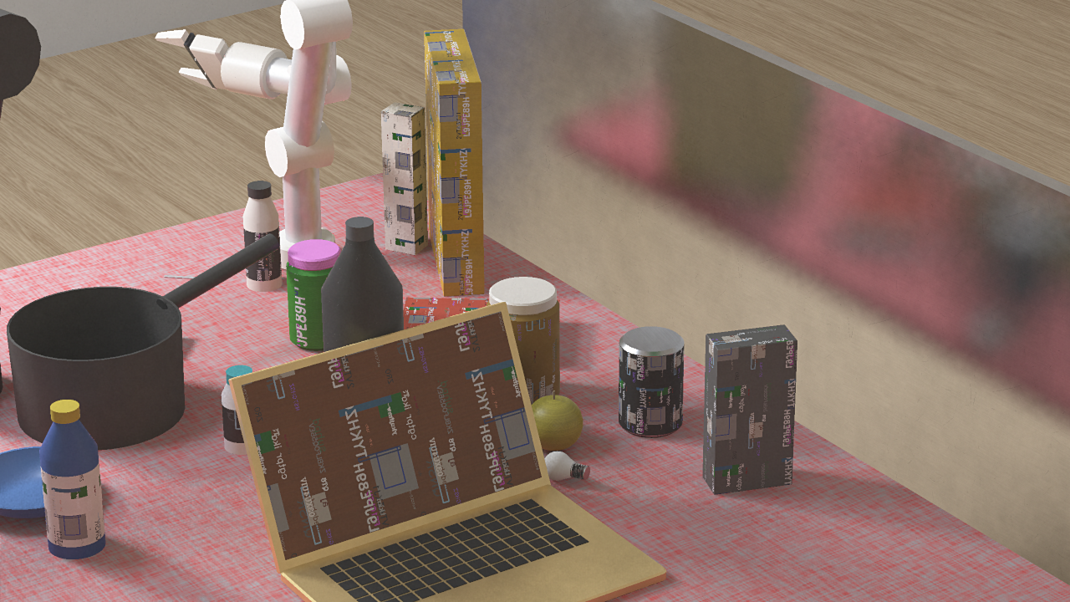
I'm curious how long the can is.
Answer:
~0.13 m
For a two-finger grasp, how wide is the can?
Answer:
~0.07 m
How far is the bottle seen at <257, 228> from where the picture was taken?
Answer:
~3.44 m
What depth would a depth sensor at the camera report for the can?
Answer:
~3.08 m
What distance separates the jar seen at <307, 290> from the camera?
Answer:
~3.28 m
